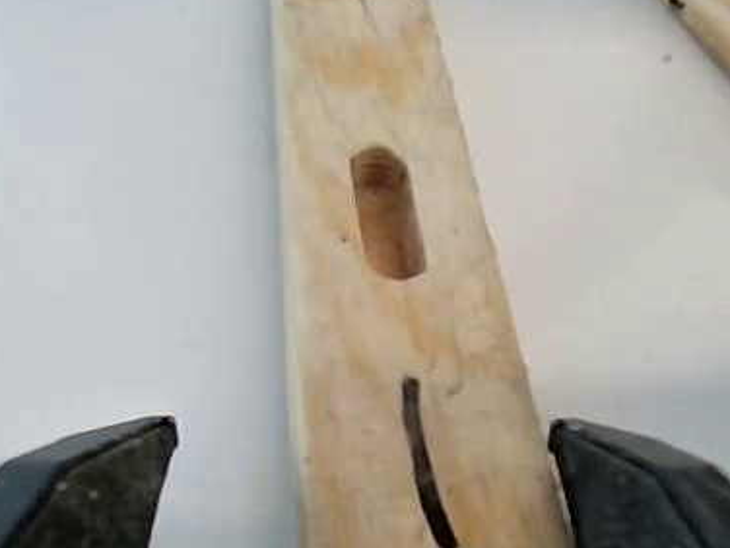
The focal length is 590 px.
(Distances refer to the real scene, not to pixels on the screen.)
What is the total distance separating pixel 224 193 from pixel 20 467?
0.083 meters

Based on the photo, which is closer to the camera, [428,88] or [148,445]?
[148,445]

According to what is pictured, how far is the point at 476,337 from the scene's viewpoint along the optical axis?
9.4 centimetres

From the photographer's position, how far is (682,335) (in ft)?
0.396

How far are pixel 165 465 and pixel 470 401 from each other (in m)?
0.047

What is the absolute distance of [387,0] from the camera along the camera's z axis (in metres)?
0.143

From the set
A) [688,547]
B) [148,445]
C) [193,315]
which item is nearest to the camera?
[688,547]

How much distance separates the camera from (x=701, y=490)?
0.063 meters

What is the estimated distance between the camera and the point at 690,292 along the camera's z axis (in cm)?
12.8

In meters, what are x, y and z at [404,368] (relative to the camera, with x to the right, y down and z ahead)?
(0.006, 0.015, 0.090)

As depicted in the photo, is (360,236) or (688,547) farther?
(360,236)

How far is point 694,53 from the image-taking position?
183 millimetres

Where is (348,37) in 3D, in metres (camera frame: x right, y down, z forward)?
(-0.004, -0.049, 0.134)

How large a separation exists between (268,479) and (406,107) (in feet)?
0.250

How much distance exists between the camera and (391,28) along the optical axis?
0.137 meters

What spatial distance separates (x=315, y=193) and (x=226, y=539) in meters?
0.062

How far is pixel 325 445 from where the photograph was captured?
8.2 centimetres

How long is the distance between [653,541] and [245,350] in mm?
75

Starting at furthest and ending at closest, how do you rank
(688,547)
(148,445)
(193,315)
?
(193,315) → (148,445) → (688,547)

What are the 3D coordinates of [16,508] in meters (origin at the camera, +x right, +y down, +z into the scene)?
(-0.037, 0.024, 0.058)

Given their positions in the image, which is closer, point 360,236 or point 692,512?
point 692,512

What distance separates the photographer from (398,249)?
108mm

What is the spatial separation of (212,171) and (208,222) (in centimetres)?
1.5
